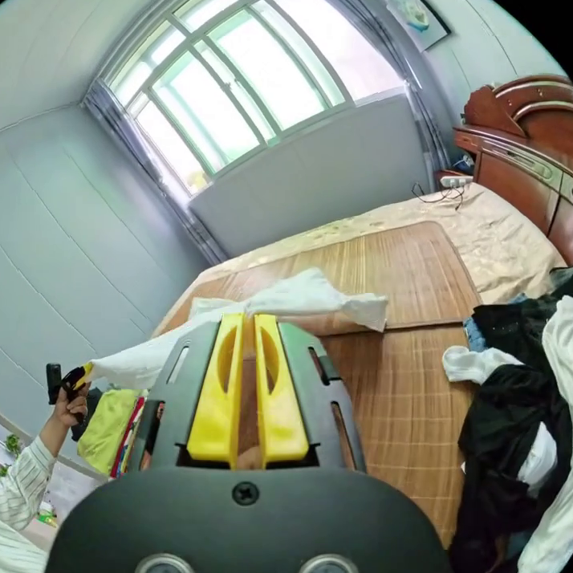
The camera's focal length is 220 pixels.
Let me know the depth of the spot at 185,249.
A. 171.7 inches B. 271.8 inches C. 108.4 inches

C. 108.4 inches

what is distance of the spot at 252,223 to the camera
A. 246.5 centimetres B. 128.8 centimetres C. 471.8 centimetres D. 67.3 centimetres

A. 246.5 centimetres

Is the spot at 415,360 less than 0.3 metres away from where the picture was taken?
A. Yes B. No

B. No

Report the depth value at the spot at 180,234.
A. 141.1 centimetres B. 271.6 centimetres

B. 271.6 centimetres

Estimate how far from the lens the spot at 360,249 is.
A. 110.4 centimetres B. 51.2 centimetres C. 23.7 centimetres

A. 110.4 centimetres

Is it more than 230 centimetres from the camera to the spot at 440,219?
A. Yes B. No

B. No

